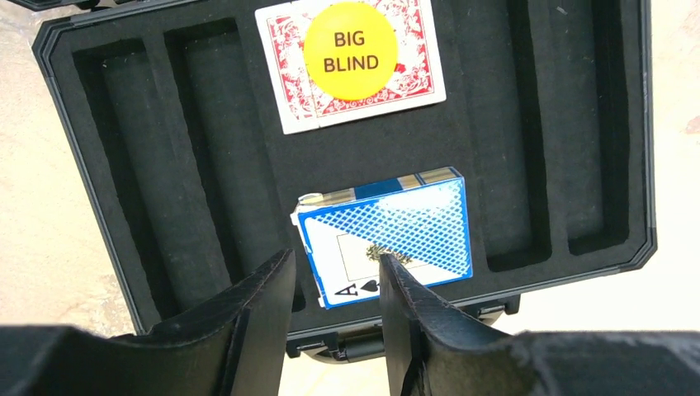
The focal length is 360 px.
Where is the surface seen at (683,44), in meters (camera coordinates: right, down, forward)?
(0.232, -0.109, 0.249)

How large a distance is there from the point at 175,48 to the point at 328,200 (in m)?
0.123

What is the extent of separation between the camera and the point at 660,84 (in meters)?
0.254

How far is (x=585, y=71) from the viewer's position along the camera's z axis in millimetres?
221

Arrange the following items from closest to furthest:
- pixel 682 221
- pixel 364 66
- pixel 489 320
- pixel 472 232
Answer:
pixel 364 66 < pixel 472 232 < pixel 489 320 < pixel 682 221

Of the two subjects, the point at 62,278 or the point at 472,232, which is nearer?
the point at 472,232

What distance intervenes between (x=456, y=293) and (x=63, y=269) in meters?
0.293

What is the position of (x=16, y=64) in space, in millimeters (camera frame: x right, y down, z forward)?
(-231, -92, 241)

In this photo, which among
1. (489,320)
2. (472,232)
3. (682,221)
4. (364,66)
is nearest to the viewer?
(364,66)

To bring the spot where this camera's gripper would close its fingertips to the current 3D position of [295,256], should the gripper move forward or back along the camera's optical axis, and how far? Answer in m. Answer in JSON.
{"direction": "forward", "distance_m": 0.063}

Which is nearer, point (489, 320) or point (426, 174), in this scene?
point (426, 174)

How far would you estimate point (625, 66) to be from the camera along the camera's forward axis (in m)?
0.202

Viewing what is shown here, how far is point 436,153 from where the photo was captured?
8.06 inches

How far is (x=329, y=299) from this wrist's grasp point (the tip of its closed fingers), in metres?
0.072

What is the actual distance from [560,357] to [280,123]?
186 mm

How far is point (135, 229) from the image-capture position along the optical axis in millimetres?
218

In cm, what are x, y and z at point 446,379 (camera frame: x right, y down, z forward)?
(1.3, 2.6, 5.1)

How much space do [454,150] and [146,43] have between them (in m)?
0.180

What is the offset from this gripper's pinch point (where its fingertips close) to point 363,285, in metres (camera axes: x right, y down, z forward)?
(0.013, 0.027, 0.063)

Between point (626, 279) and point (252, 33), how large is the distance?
32.8cm

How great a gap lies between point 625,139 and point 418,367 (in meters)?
0.222

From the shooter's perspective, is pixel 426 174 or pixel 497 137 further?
pixel 497 137

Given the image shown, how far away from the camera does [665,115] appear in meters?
0.258

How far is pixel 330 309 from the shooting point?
221 millimetres

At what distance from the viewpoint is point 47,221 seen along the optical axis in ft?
0.864

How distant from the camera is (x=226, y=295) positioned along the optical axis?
0.095 m

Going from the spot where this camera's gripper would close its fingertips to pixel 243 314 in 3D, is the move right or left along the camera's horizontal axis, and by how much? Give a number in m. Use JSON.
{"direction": "left", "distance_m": 0.018}
